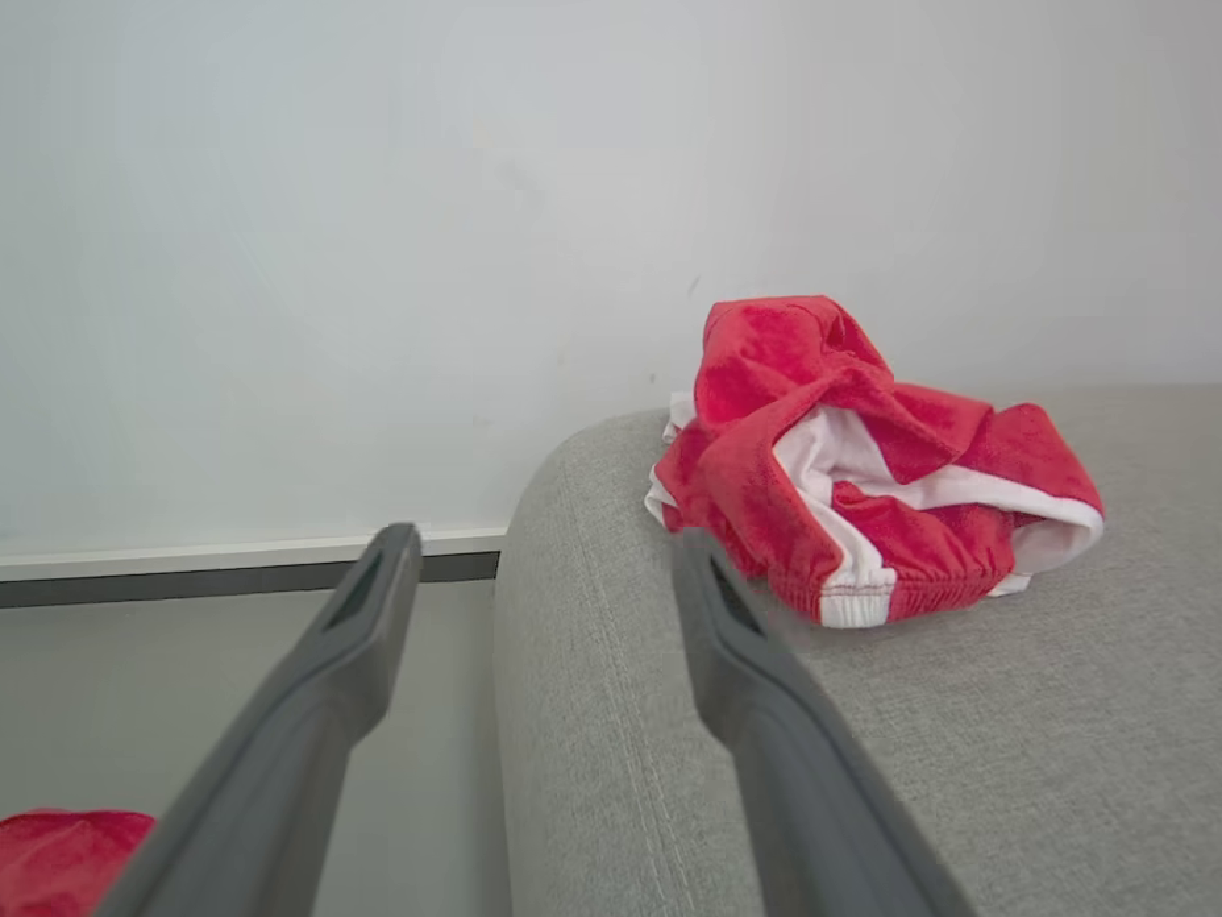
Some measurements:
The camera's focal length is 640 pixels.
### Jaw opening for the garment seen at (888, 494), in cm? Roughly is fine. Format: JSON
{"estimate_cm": 9}

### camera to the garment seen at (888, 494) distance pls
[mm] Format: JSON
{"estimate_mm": 228}

